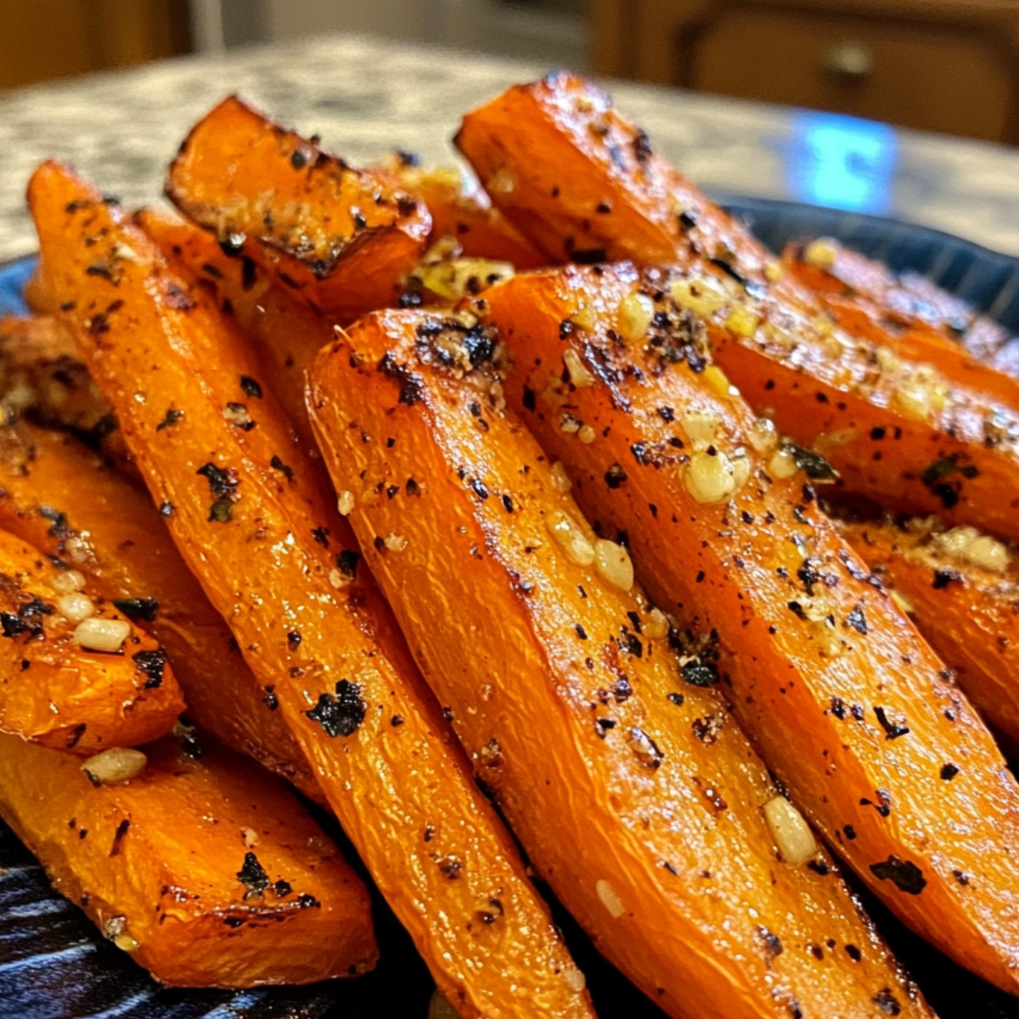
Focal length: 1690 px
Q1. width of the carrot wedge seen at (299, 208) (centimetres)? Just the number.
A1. 1.9

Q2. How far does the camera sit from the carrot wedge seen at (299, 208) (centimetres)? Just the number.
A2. 26.2

